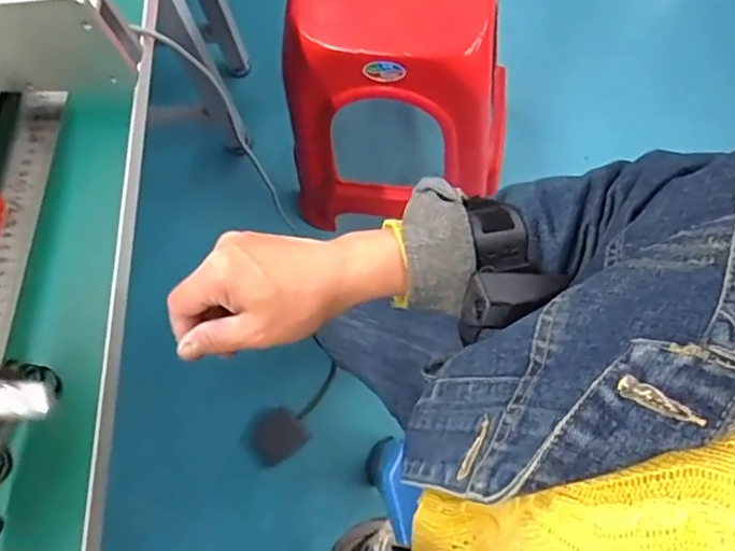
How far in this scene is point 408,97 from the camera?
2.948ft

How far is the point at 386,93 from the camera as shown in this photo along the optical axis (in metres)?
0.896

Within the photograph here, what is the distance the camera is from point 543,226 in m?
0.366

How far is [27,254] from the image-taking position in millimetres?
460

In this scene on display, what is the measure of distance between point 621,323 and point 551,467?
6.7cm

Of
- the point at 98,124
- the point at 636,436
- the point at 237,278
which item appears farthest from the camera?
the point at 98,124

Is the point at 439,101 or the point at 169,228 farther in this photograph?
the point at 169,228

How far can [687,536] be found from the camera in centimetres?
18.4

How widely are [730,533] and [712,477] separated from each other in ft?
0.057

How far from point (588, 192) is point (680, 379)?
204mm

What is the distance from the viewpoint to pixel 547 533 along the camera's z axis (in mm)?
227

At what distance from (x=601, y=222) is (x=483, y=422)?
16.1 centimetres

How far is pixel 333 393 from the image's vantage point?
115.1cm

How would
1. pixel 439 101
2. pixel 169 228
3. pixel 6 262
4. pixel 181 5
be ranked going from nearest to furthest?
pixel 6 262 → pixel 439 101 → pixel 181 5 → pixel 169 228

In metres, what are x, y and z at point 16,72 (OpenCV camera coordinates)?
(-0.255, -0.148, 0.454)

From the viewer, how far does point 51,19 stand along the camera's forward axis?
39.3 cm

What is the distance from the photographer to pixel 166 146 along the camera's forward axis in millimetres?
1390

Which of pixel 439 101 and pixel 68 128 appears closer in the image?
pixel 68 128

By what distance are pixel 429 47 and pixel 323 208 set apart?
0.370 metres

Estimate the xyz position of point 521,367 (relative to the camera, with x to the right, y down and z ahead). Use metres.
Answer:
(0.071, 0.042, 0.273)

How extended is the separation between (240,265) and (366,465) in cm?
85.4

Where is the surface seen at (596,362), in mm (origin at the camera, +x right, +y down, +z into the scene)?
(90, 34, 230)

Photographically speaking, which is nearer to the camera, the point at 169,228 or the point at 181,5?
the point at 181,5
